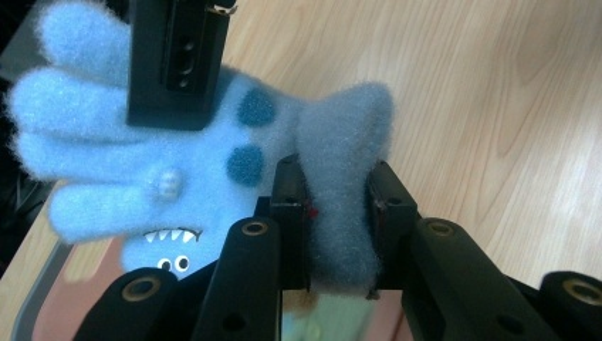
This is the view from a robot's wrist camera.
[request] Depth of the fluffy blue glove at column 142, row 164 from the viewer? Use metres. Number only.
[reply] 0.108
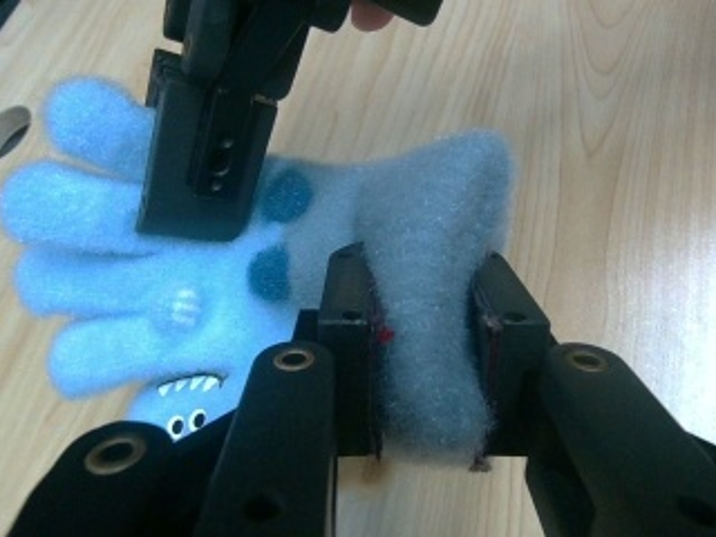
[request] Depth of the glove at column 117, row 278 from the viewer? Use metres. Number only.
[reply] 0.123
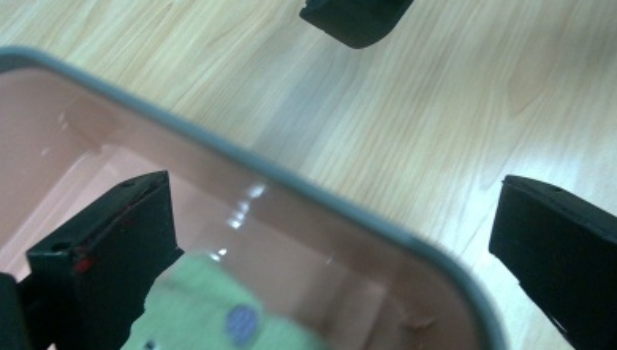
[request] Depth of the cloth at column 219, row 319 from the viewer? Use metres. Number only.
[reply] 0.190
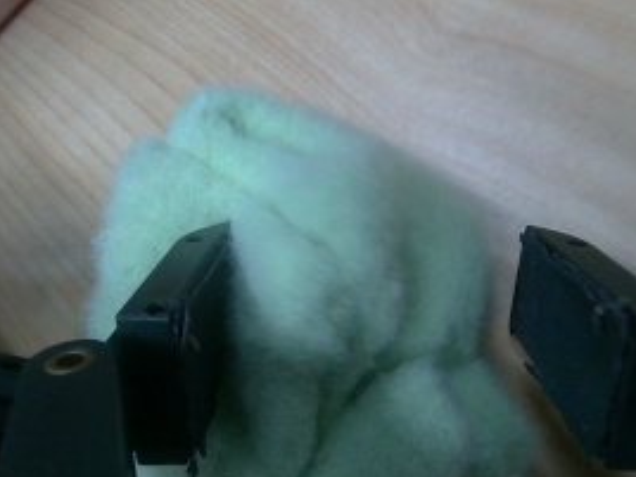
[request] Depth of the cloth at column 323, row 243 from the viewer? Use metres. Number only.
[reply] 0.086
